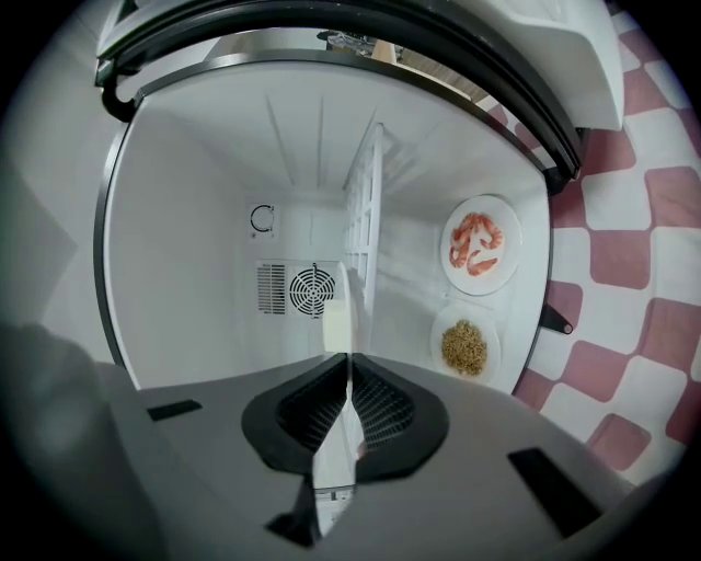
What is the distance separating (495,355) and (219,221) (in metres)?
0.430

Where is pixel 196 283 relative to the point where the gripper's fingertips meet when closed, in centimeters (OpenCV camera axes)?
(-17.0, -4.6, 4.4)

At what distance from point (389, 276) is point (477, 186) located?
208mm

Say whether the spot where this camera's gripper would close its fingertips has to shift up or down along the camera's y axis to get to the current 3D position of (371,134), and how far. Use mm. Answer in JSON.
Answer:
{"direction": "up", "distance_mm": 176}

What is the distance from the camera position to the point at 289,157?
155mm

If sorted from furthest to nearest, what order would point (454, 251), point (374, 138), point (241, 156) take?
1. point (454, 251)
2. point (241, 156)
3. point (374, 138)

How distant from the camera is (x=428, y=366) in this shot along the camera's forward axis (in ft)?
1.075

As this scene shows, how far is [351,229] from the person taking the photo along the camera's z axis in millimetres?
193

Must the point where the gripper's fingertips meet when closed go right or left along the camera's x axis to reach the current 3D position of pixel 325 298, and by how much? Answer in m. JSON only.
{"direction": "left", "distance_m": 0.034}

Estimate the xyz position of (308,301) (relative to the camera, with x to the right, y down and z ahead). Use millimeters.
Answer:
(-70, 42, 271)

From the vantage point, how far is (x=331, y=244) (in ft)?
0.901

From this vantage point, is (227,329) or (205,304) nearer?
(205,304)

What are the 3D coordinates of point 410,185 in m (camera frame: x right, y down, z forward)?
(0.085, -0.130, 0.212)

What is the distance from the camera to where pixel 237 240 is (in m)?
0.231

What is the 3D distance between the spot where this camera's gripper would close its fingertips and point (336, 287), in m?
0.171

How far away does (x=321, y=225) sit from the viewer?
0.269 m

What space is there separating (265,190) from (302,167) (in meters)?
0.090

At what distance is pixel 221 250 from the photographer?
19.8 centimetres

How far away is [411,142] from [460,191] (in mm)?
132

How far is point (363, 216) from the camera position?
0.458ft

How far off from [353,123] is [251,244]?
0.232 meters

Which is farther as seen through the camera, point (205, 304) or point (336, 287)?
point (336, 287)

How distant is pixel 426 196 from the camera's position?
0.241m

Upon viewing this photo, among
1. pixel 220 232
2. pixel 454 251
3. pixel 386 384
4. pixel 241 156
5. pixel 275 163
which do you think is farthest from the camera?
pixel 454 251

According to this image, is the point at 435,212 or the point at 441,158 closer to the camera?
the point at 441,158

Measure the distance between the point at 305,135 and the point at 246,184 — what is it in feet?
0.471

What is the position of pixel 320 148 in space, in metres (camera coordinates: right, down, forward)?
(-0.031, -0.131, 0.143)
